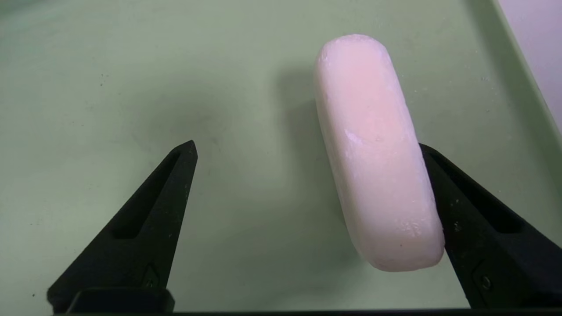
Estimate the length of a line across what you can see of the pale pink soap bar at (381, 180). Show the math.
Actual size ≈ 8.4 cm
Edges: (342, 37), (406, 270)
Size in the image = √((406 − 342)² + (270 − 37)²) = 242 px
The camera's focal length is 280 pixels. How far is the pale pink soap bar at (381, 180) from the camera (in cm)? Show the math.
Distance from the camera = focal length × actual size / size in the image = 280 × 8.4 / 242 = 9.7 cm
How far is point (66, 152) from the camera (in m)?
0.17
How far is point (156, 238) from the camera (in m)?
0.08
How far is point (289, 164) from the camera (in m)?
0.16
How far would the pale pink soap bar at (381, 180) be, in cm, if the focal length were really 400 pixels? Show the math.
Distance from the camera = focal length × actual size / size in the image = 400 × 8.4 / 242 = 13.9 cm
